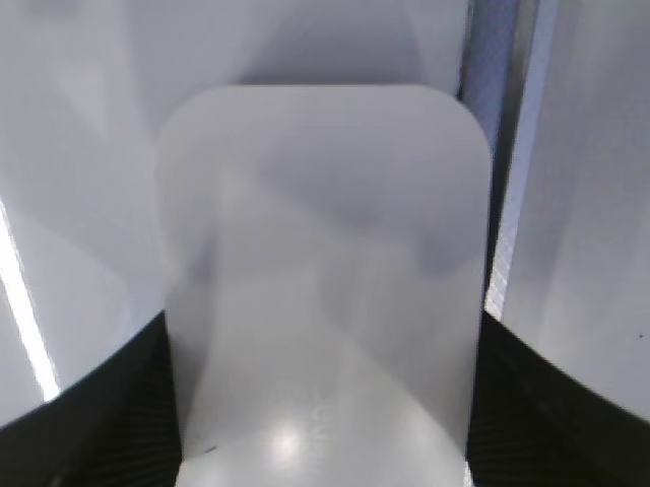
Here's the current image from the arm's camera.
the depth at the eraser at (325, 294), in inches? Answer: 3.8
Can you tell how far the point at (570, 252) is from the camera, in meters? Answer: 0.144
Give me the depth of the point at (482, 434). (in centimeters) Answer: 9.6
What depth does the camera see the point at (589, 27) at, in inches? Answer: 4.5
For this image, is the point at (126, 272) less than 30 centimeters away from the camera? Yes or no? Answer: Yes.
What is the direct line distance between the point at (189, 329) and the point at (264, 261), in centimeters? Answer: 2.1
